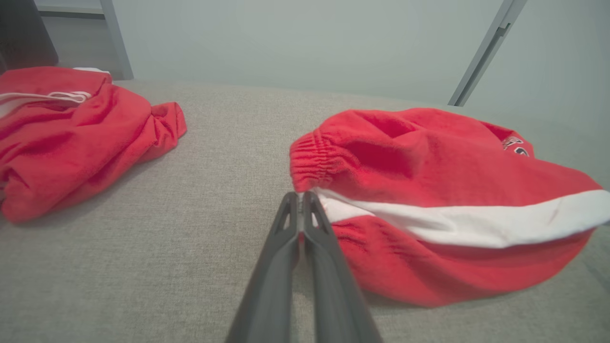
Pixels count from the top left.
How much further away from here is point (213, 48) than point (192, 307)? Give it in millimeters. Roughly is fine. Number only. 439
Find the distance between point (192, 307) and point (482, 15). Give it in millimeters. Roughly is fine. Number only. 844
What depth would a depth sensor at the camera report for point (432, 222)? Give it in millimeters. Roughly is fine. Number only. 129
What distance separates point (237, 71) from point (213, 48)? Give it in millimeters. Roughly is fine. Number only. 76
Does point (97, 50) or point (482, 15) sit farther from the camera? point (97, 50)
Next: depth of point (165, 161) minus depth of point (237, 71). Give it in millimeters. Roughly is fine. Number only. -406
